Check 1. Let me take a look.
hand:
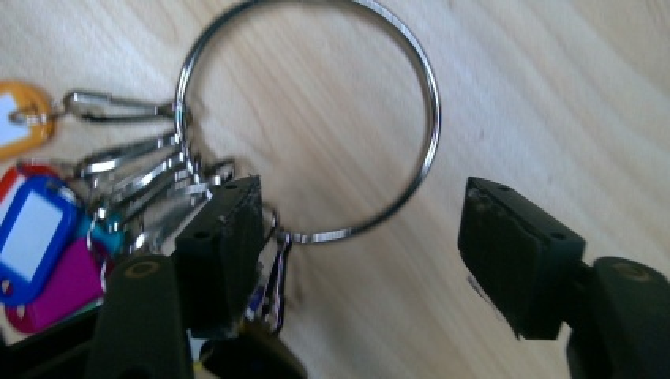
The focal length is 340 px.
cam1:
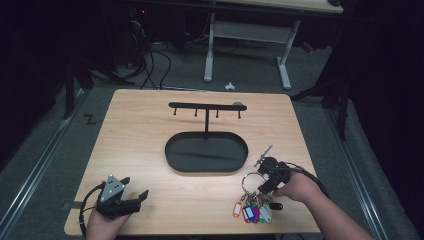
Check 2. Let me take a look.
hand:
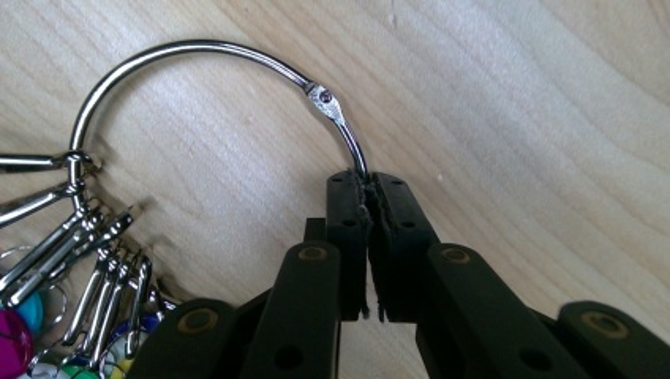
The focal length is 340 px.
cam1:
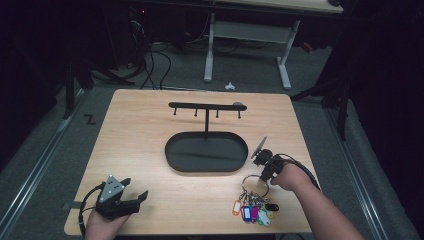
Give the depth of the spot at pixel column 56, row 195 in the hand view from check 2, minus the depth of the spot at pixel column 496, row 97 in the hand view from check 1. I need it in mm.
-20 mm
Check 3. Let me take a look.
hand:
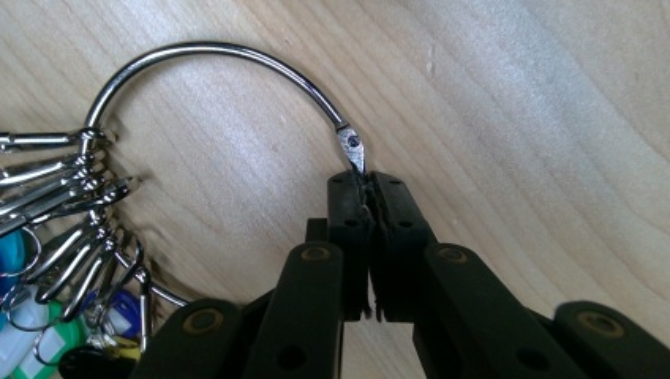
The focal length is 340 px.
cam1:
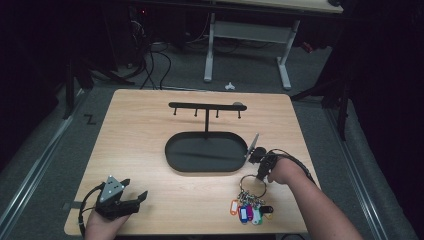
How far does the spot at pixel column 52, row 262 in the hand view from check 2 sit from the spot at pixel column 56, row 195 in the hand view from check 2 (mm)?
22 mm
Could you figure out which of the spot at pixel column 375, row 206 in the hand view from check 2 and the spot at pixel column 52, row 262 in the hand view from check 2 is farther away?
the spot at pixel column 52, row 262 in the hand view from check 2
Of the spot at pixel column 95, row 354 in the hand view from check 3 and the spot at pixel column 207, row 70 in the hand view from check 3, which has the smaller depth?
the spot at pixel column 207, row 70 in the hand view from check 3
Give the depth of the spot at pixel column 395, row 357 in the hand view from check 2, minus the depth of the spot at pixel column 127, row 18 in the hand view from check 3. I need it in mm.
34 mm
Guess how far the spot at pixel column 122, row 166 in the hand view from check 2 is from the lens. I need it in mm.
104 mm
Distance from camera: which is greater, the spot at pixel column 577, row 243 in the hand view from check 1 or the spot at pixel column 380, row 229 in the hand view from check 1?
the spot at pixel column 380, row 229 in the hand view from check 1
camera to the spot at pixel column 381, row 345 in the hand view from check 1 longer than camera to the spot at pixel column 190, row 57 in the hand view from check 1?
yes
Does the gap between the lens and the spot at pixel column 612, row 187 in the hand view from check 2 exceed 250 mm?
no
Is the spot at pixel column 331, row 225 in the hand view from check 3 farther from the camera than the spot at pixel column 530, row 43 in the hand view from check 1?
no
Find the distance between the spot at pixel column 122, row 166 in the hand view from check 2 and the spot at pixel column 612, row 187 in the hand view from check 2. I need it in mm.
155 mm
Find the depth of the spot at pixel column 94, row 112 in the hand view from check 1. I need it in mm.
115 mm
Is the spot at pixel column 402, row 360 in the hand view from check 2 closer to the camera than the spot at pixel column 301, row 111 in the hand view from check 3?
no
